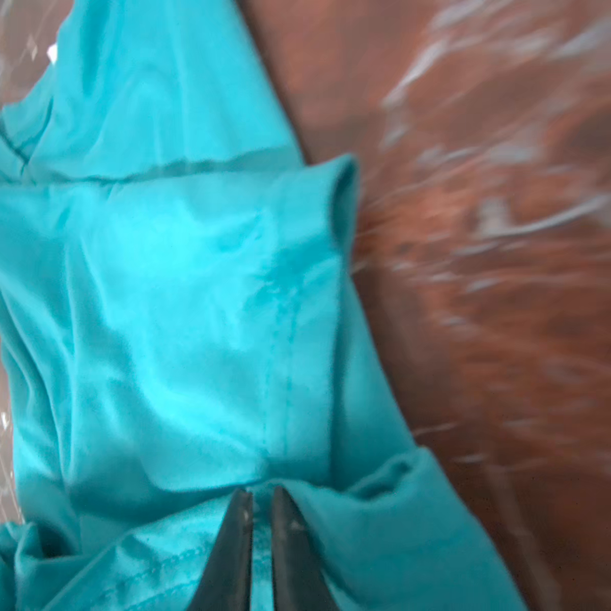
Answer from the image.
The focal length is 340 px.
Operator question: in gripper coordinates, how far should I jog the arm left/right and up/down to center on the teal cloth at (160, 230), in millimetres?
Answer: 29 left, then 59 up
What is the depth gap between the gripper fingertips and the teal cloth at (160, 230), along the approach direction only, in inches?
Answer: 1.7
